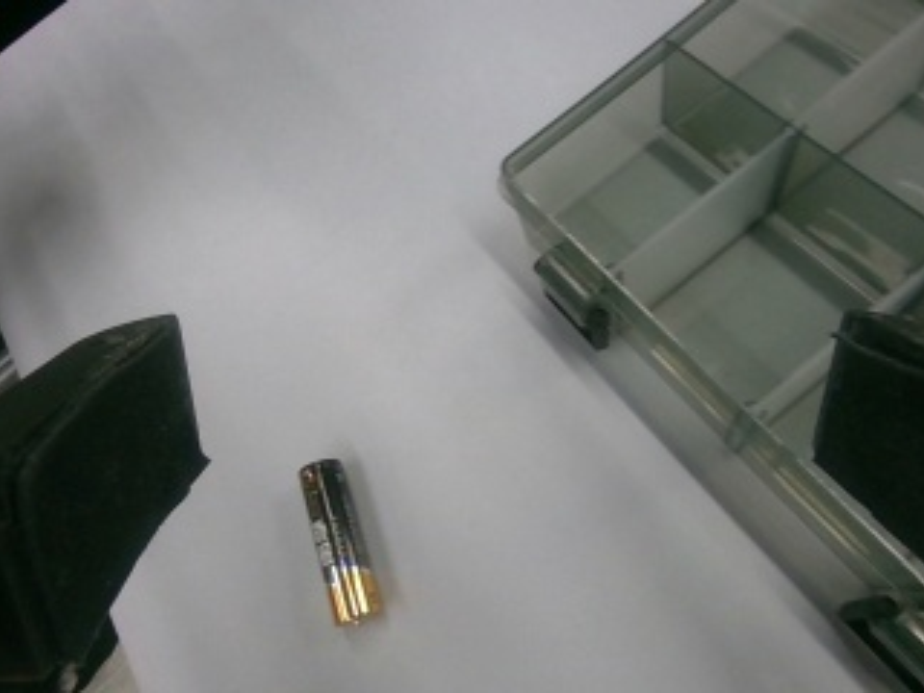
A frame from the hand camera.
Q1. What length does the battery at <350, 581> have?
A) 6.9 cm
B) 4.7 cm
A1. B

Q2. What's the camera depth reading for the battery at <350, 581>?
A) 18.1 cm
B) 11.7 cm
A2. A

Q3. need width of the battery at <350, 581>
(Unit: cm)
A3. 1.3 cm

